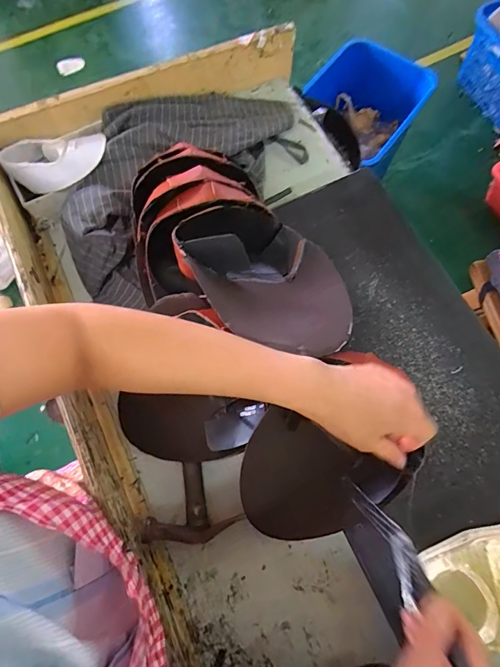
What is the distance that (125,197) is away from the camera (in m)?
0.581

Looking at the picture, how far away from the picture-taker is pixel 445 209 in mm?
1599

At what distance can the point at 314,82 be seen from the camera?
1.182 metres

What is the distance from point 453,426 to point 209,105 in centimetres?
62.9

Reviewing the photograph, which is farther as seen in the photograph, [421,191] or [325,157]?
[421,191]

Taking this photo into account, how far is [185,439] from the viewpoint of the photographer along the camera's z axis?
0.502m

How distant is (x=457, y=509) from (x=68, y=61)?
7.327 ft

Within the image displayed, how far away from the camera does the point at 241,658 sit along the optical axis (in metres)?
0.444

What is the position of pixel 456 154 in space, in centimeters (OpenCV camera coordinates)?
(86.1, -74.8, 163.2)

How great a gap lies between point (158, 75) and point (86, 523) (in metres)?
0.650

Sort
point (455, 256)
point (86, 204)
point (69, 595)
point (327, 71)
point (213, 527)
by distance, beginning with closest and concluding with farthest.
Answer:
point (69, 595), point (213, 527), point (86, 204), point (327, 71), point (455, 256)

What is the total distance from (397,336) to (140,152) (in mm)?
475

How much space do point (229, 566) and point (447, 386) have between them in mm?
354

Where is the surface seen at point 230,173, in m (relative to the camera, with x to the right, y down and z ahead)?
(-0.025, -0.207, 0.507)

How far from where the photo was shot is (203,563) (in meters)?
0.475

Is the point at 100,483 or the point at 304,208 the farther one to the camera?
the point at 304,208

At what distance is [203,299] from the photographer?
454 millimetres

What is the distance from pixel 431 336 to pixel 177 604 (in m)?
0.465

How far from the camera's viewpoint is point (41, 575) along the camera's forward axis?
0.672 ft

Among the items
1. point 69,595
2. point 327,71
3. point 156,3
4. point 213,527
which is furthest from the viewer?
point 156,3

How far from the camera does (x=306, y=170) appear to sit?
0.657 meters

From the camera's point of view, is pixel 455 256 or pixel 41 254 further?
pixel 455 256

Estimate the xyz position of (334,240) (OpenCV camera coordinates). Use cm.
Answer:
(12.4, -13.7, 57.7)
